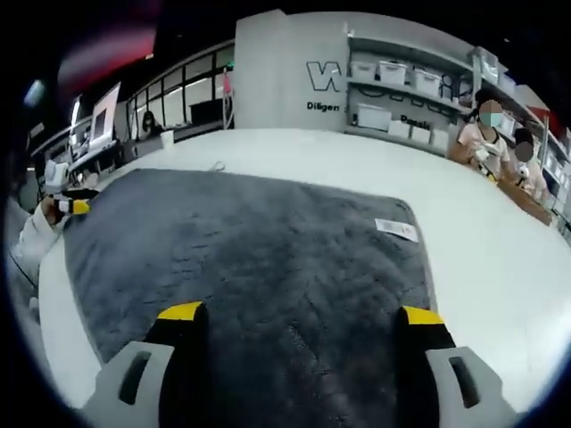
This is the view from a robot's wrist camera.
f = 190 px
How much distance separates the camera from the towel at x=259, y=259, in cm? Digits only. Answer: 15.5
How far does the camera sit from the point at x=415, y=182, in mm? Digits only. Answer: 337
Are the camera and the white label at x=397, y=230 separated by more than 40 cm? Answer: Nope
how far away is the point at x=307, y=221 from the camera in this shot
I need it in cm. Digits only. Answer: 20.1
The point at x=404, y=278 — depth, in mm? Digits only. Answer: 133
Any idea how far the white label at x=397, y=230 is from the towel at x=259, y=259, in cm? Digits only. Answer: 14.7
